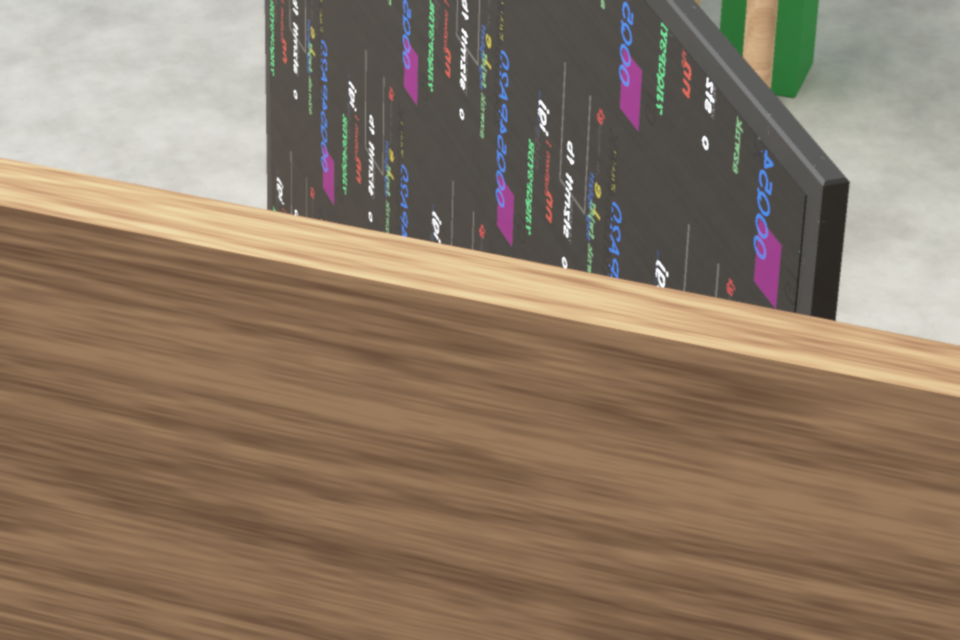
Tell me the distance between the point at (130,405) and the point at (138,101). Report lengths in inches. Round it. Looks like 107 inches.
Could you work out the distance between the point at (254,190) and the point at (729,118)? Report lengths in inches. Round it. It's about 95 inches.
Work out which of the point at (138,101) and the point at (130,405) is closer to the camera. The point at (130,405), it seems.
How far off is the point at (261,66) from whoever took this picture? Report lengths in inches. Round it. 140 inches from the camera.
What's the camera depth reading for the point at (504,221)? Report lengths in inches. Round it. 45 inches from the camera.
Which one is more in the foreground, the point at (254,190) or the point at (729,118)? The nearer one is the point at (729,118).
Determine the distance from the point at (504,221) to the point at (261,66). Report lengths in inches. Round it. Around 95 inches.
